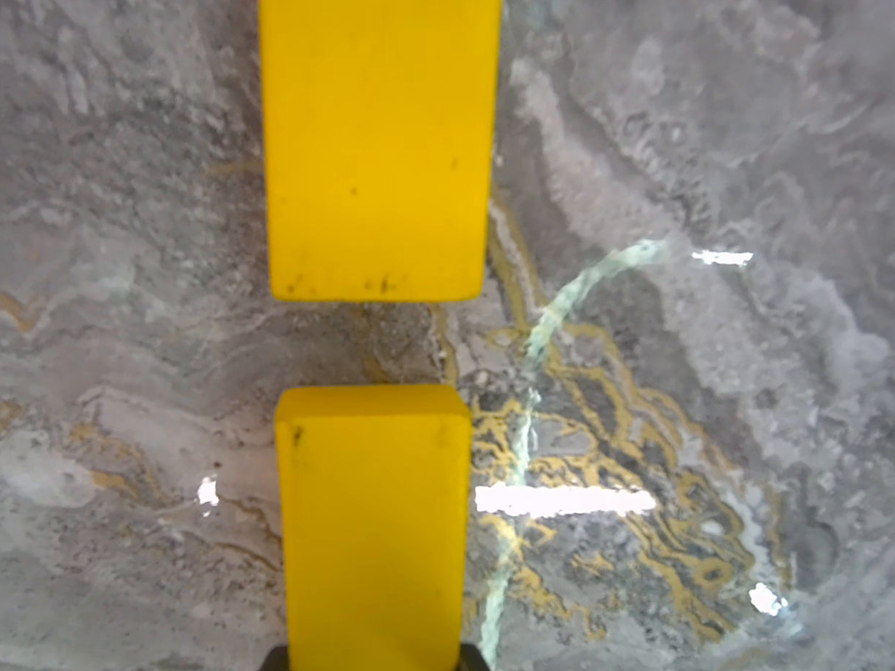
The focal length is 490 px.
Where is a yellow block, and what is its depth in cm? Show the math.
Position in the image: (377, 36)
Edges: (264, 131), (492, 131)
Span in the image = 492 − 264 = 228 px
Real span ≈ 2.9 cm
Distance = focal length × real span / span in the image = 490 × 2.9 / 228 = 6.2 cm
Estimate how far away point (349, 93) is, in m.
0.061
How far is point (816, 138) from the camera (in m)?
0.080
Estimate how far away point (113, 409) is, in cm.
8.5
